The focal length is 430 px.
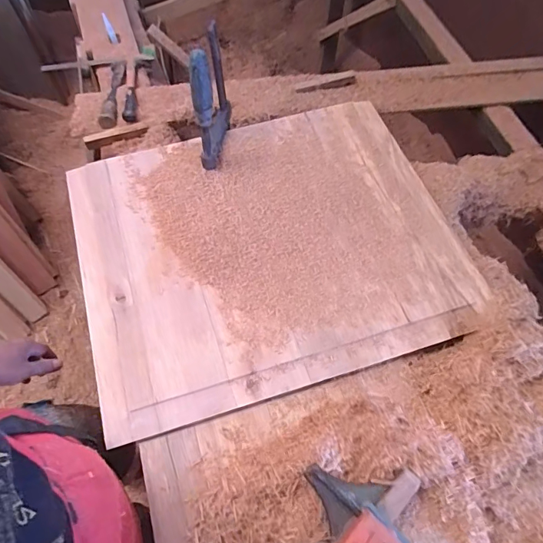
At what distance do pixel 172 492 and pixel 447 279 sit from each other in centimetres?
52.3

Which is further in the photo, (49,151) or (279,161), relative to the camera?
(49,151)

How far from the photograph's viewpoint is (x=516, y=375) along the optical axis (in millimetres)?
617

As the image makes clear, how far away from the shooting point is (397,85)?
1267 mm

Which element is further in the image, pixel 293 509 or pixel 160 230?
pixel 160 230

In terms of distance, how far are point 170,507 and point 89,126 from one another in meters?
0.949

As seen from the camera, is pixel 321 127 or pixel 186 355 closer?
pixel 186 355

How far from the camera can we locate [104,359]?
0.624 metres

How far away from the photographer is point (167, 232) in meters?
0.744

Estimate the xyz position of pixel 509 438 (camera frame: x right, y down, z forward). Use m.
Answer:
(0.316, 0.222, 0.573)

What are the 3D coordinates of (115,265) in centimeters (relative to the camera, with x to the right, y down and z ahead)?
(-25.7, -1.0, 70.8)

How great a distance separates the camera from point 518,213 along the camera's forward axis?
0.966 meters

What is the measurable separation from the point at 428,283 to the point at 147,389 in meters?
0.466

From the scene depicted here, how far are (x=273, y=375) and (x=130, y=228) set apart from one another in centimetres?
36.1

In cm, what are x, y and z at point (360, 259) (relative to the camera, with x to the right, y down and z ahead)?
(14.7, -2.0, 72.6)

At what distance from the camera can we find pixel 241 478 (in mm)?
557

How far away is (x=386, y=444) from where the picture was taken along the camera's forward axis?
0.556 m

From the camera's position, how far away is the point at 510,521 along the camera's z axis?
590 millimetres

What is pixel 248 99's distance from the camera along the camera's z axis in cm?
113.4

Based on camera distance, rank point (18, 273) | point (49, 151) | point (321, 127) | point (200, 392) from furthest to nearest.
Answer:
point (49, 151) > point (18, 273) > point (321, 127) > point (200, 392)

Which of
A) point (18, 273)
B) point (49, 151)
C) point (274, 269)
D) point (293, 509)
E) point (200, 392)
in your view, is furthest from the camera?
point (49, 151)

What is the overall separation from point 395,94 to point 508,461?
1016mm

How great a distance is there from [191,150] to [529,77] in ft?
3.302
